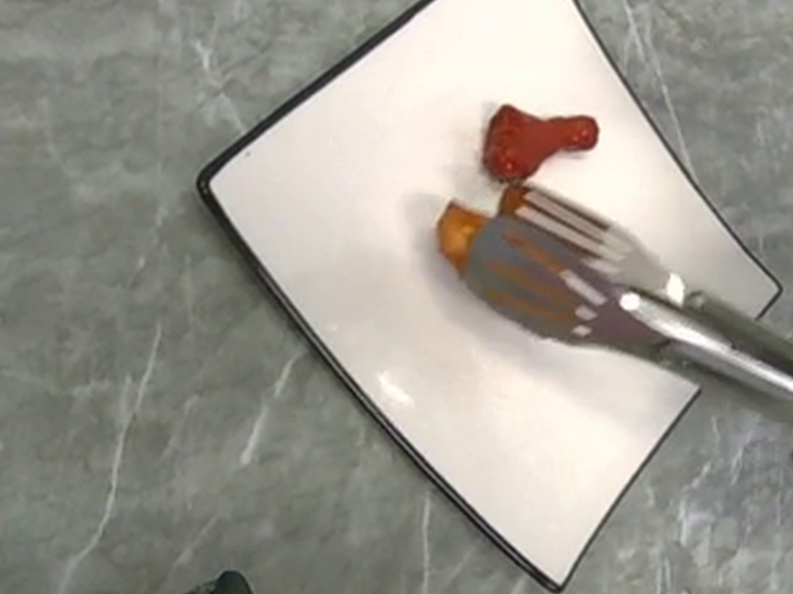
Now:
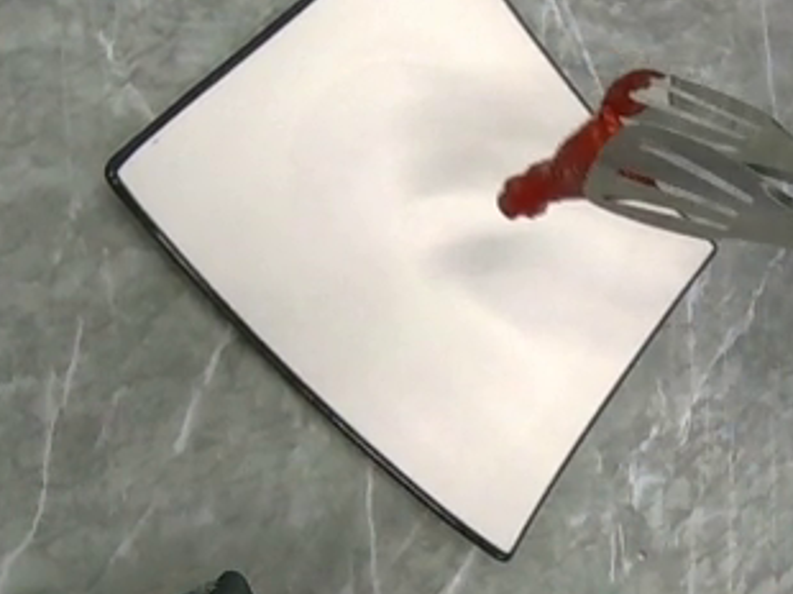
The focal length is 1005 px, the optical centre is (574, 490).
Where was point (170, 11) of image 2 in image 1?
[266, 24]
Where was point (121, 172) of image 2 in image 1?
[212, 184]
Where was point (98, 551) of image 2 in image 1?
[160, 558]
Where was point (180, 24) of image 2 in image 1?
[275, 37]
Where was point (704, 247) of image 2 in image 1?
[769, 287]
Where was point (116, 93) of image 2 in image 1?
[209, 102]
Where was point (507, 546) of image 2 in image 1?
[559, 578]
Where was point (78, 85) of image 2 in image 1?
[172, 93]
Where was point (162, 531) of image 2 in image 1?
[223, 542]
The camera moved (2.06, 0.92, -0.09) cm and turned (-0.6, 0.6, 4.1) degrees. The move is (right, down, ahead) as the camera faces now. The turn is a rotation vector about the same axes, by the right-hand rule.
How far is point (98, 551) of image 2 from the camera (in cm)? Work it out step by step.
In image 1: (160, 558)
Lens distortion: small
Corrected for the turn = (160, 558) rotated by (0.6, -0.6, -4.1) degrees = (154, 578)
Parallax in x = 154 - 98 = 56 px
Pixels from centre = 154 - 574 = -420 px
Depth = (focal length · move right - pixels from centre · move ahead) / parallax = (1005 · 2.06 - (-420) · (-0.09)) / 56 = (2070.3 - 37.8) / 56 = 2032.5 / 56 = 36.3 cm
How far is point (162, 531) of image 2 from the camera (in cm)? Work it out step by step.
In image 1: (223, 542)
Lens distortion: small
Corrected for the turn = (223, 542) rotated by (0.6, -0.6, -4.1) degrees = (216, 557)
Parallax in x = 216 - 162 = 54 px
Pixels from centre = 216 - 574 = -358 px
Depth = (focal length · move right - pixels from centre · move ahead) / parallax = (1005 · 2.06 - (-358) · (-0.09)) / 54 = (2070.3 - 32.22) / 54 = 2038.08 / 54 = 37.7 cm
